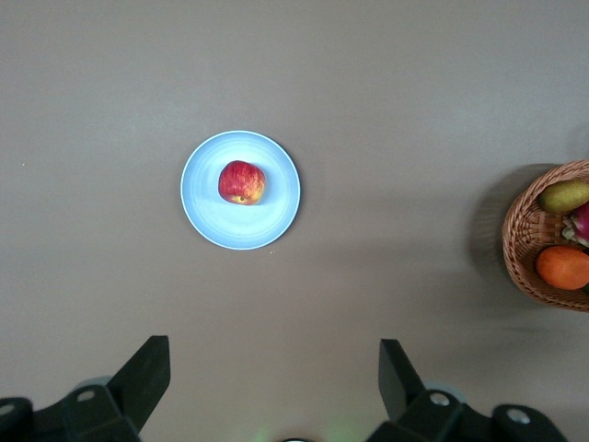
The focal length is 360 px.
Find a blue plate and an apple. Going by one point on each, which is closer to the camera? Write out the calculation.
Blue plate: at (280, 216), depth: about 61.0 cm
Apple: at (242, 180), depth: about 53.1 cm
Comparison: 53.1 < 61.0
Closer: apple
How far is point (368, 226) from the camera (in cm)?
62.8
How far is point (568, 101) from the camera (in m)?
0.588
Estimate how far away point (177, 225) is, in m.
0.628
